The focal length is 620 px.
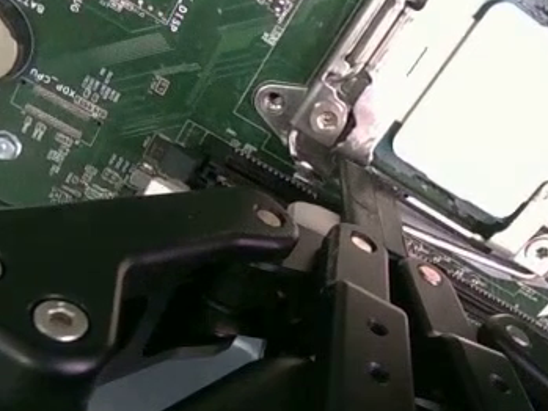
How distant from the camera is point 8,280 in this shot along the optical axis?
0.242ft

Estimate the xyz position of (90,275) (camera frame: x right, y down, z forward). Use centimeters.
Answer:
(-2.3, 0.9, 8.0)

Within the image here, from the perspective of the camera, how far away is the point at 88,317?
0.07m

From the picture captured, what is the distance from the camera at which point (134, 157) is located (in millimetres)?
167

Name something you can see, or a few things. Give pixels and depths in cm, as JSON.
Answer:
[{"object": "green motherboard", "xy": [206, 2], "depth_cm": 14.9}, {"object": "cpu", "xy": [518, 113], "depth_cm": 14.8}]

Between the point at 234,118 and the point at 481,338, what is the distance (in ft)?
0.27

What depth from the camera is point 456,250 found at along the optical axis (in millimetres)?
171

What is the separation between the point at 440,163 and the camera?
15.5 cm

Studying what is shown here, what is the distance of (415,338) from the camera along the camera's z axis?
0.10m

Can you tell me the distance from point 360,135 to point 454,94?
0.080 feet

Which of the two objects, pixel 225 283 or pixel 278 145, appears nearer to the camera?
pixel 225 283

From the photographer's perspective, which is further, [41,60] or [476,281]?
[476,281]

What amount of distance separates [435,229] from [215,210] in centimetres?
8.5

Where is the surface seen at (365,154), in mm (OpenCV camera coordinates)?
(23, -13, 155)

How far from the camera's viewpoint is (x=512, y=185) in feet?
0.52

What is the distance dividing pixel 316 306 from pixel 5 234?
47mm

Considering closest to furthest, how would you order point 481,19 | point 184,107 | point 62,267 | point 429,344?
point 62,267 → point 429,344 → point 481,19 → point 184,107

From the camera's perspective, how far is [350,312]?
0.09 meters
